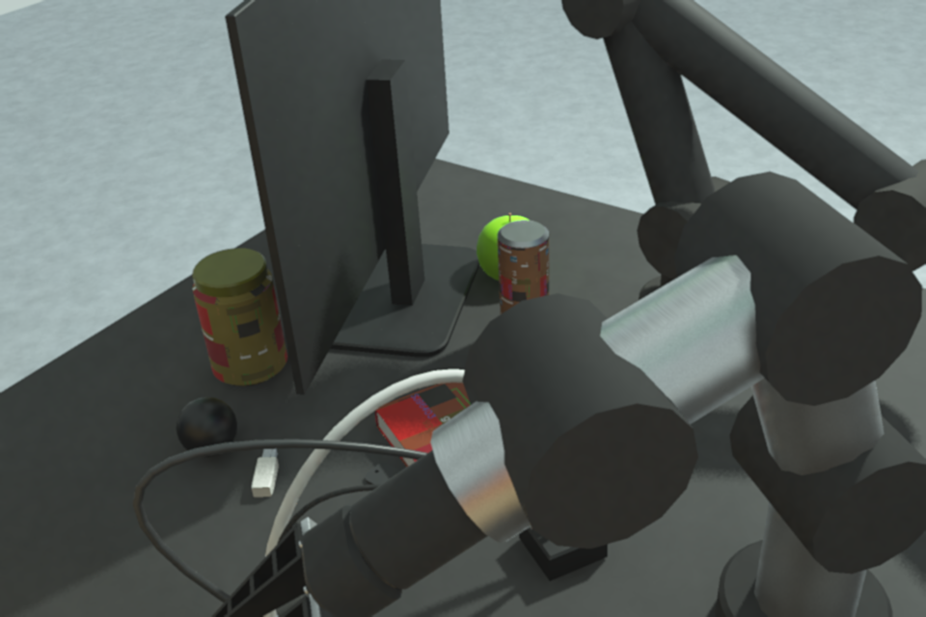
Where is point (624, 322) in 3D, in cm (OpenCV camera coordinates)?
(8.7, 0.7, 53.9)

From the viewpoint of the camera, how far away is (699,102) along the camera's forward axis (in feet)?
12.701

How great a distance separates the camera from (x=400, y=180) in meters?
1.058

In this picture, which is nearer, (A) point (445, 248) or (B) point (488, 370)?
(B) point (488, 370)

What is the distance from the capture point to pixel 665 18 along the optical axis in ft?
3.093

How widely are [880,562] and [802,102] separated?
0.442m

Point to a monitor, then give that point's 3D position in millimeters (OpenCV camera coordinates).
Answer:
[349,172], at (-110, -133, 978)

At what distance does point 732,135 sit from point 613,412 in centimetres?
333.0

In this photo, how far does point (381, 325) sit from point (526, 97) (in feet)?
9.936

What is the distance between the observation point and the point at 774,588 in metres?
0.721

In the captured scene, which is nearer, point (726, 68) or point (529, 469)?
point (529, 469)

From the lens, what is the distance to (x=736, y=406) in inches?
38.87

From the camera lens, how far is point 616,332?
53.6 centimetres

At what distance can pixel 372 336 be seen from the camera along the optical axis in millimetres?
1100

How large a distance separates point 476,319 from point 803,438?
0.559 meters

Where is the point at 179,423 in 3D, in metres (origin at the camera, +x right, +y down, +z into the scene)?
(-0.265, 0.108, 0.942)

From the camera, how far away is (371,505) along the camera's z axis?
55.4 centimetres

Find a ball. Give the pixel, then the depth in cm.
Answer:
(205, 423), 93.4 cm

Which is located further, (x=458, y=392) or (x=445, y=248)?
(x=445, y=248)
